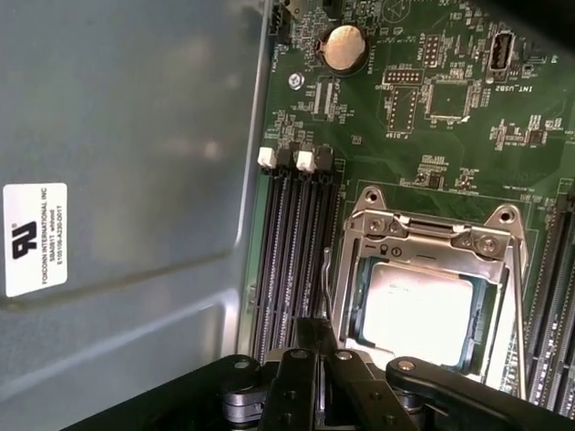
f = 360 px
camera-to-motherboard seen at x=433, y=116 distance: 16 cm
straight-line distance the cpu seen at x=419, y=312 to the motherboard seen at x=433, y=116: 8 cm
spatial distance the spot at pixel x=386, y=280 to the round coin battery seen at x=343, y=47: 11 cm
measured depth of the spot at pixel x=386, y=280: 16 cm
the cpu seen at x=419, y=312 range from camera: 15 cm
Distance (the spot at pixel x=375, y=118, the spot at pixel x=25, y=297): 15 cm
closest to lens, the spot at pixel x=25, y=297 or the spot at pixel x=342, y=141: The spot at pixel x=25, y=297
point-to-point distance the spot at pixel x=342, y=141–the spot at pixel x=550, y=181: 9 cm
